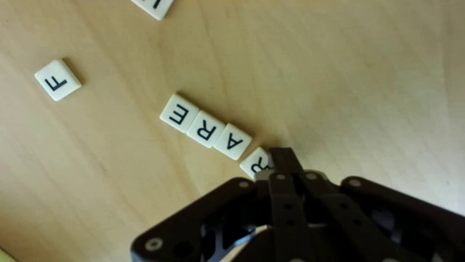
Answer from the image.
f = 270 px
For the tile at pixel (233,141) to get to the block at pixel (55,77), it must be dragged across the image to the left.
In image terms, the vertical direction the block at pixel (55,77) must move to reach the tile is down.
